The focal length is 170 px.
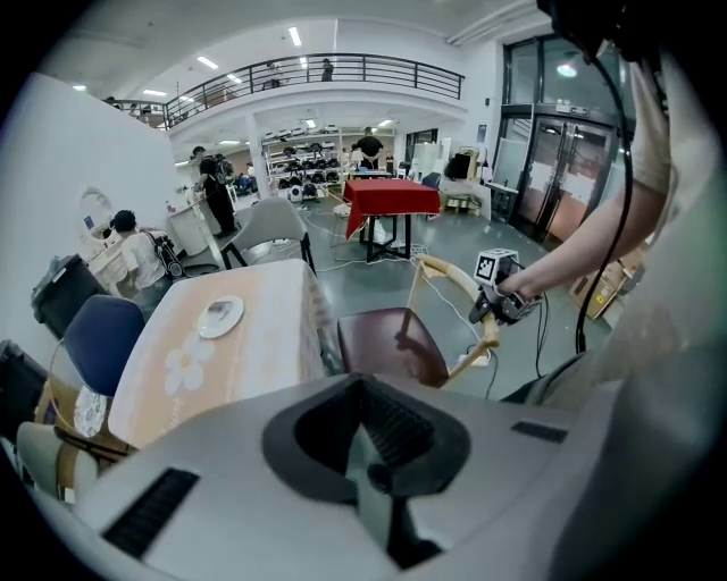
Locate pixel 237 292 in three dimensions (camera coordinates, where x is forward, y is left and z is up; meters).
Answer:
(0.477, 0.385, -0.003)

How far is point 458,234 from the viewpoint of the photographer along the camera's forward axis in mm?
2413

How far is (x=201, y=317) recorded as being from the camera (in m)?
0.39

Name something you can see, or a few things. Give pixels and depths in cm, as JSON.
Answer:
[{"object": "seat", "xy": [386, 347], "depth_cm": 60.5}, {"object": "white plate", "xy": [216, 316], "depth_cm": 39.0}]

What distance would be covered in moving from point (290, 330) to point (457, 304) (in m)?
1.35

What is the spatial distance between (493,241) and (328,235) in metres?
2.61

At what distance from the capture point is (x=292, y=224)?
935 millimetres

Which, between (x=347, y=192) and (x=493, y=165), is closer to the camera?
(x=347, y=192)

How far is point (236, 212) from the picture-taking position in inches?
144.16

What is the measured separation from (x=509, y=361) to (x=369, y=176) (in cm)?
302.8

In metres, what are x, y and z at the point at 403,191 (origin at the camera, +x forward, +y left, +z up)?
(1.190, -0.340, 0.772)

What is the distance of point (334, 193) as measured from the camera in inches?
164.69

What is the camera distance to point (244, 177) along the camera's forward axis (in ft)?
13.40

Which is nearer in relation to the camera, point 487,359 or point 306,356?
point 306,356

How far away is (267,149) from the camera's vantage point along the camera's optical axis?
126.79 inches

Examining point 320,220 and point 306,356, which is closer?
point 306,356

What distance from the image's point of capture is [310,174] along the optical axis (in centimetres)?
385.9

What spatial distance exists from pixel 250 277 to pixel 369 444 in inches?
34.94
